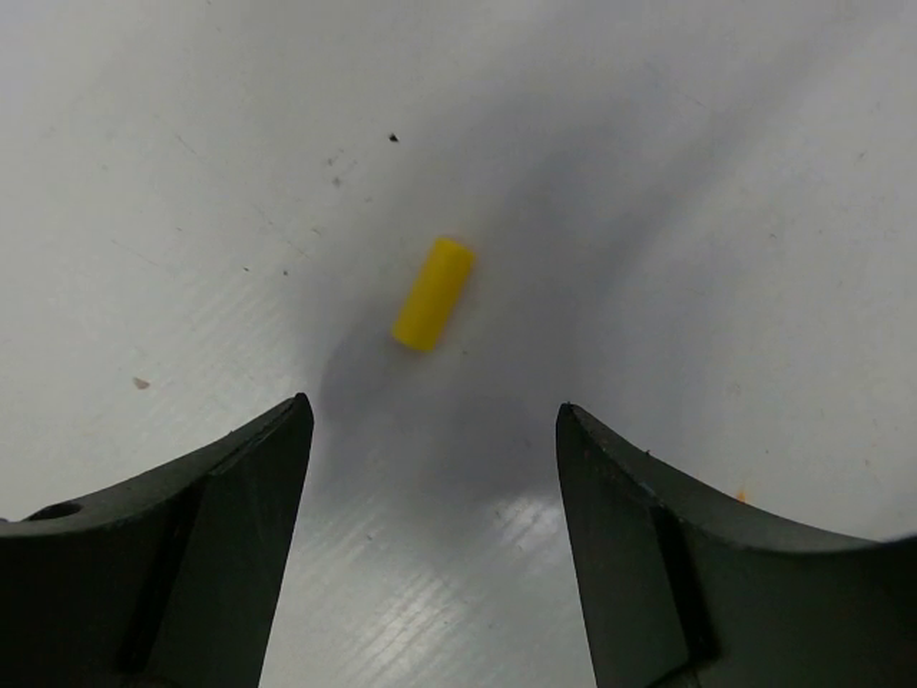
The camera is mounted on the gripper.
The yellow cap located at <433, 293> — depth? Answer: 6.2 inches
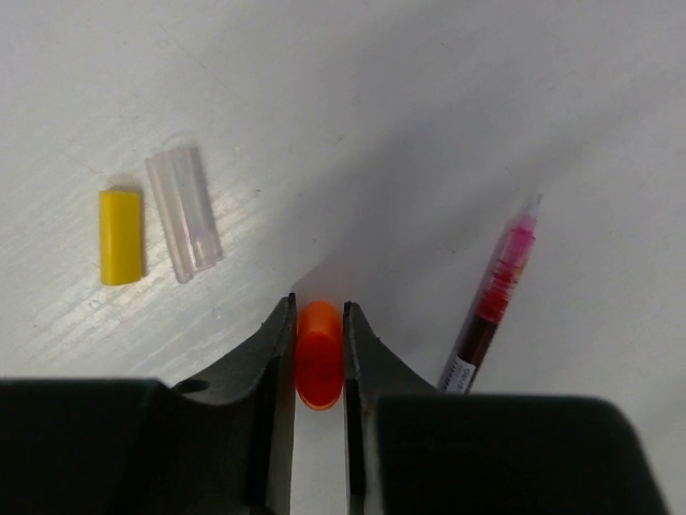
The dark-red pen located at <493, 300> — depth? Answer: 6.0 inches
